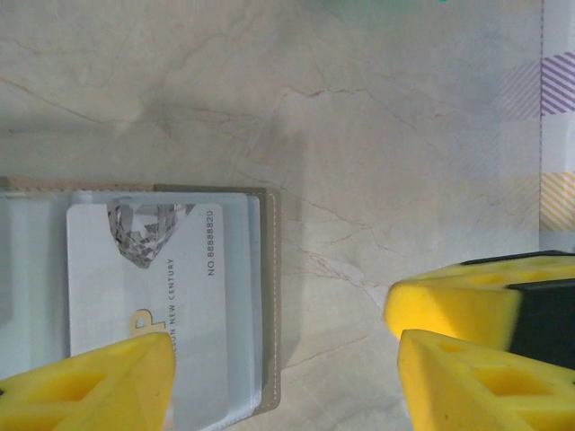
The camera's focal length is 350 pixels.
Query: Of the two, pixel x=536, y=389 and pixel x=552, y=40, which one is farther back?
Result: I think pixel x=552, y=40.
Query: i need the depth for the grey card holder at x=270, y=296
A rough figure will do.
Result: Roughly 172 mm.
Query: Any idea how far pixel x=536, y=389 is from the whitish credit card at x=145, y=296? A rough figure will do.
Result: Close to 111 mm.
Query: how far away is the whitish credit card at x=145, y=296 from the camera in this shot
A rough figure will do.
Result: The depth is 122 mm.
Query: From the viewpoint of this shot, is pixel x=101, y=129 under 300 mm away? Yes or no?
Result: yes
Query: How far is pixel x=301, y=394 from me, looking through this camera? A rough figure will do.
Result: Its depth is about 187 mm.
